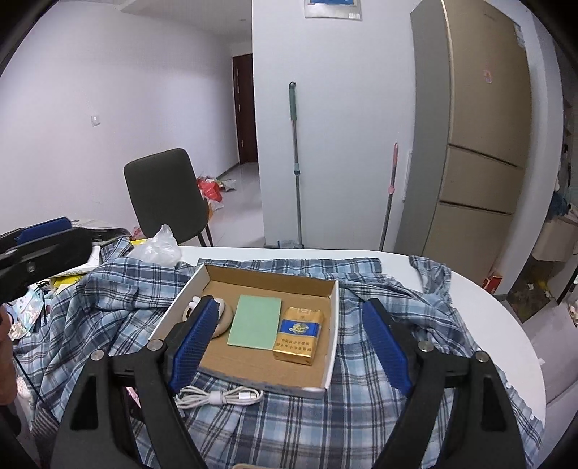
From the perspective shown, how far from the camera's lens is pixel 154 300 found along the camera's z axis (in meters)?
0.327

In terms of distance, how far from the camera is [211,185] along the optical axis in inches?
92.16

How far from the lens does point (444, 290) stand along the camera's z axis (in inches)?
13.21

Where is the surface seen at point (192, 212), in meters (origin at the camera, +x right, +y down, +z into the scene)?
(-0.520, -0.155, 1.126)

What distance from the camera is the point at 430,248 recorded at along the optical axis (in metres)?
0.910

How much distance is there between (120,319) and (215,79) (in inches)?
142.19

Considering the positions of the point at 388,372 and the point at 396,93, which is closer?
the point at 388,372

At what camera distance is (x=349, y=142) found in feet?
3.821

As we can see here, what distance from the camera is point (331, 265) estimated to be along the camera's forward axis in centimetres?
43.9

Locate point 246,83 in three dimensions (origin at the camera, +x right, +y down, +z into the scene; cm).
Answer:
(-72.3, -278.0, 315.1)

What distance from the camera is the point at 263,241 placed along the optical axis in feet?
6.108

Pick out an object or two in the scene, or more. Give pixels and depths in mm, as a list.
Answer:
- cardboard box (334, 307): 306 mm
- yellow pack (298, 336): 279 mm
- plaid shirt (415, 318): 264 mm

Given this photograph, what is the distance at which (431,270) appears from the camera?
0.383 m

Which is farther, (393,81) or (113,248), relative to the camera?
(393,81)

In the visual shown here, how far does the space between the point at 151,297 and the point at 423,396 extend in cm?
40.4

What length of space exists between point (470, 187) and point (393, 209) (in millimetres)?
639

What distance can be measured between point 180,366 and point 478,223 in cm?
118.7

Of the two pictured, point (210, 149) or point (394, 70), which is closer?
point (394, 70)
